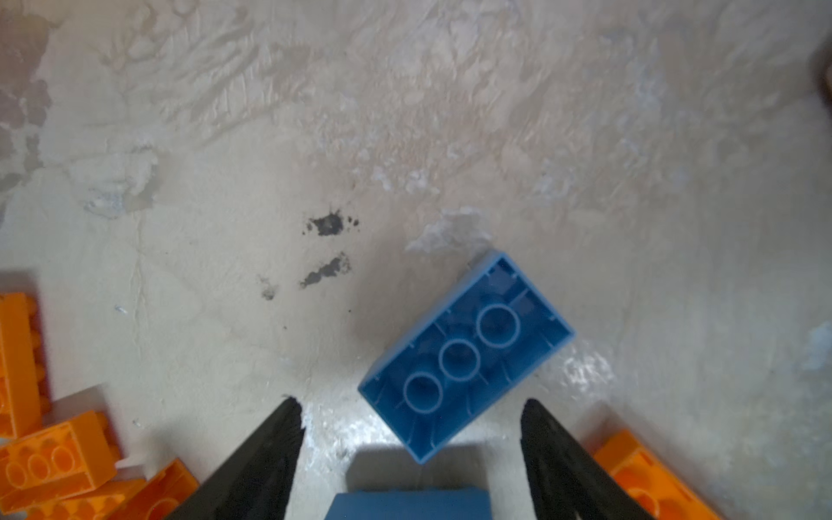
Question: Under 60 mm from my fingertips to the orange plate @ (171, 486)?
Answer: No

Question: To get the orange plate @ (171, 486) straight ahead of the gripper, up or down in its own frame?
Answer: Down

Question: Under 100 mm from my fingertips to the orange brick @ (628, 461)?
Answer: Yes

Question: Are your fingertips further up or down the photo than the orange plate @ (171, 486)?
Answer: Up

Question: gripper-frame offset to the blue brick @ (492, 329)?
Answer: 27 mm to the right, then 25 mm up, then 13 mm forward

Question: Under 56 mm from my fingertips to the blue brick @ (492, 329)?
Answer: Yes

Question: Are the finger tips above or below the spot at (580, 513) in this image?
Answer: Above

